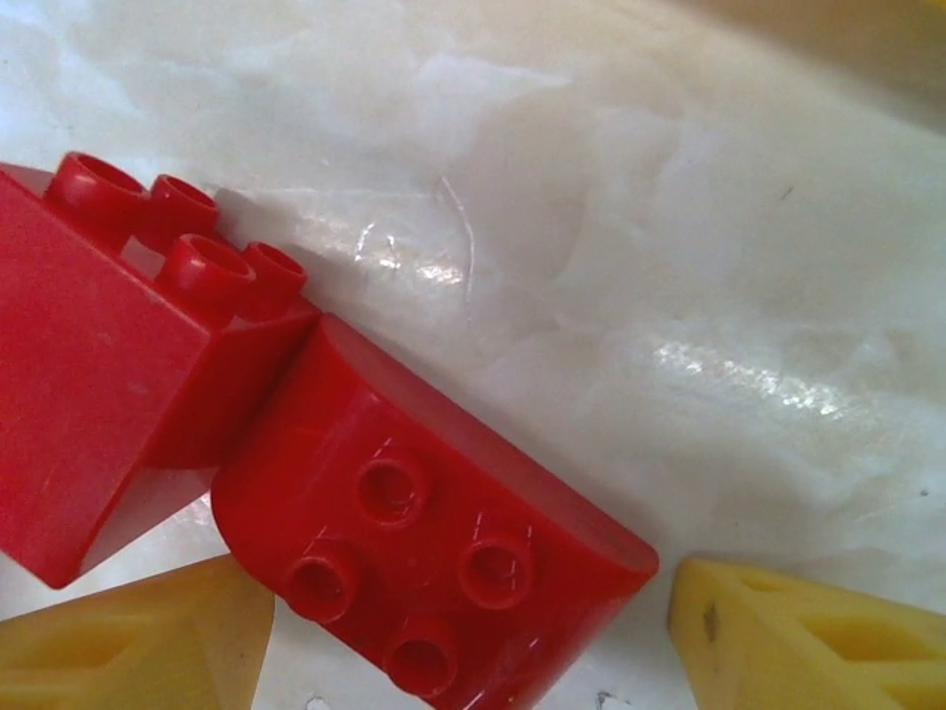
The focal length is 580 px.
[INFO] sideways and up-down fingertip shift to the rounded red lego: left 6 mm, up 19 mm
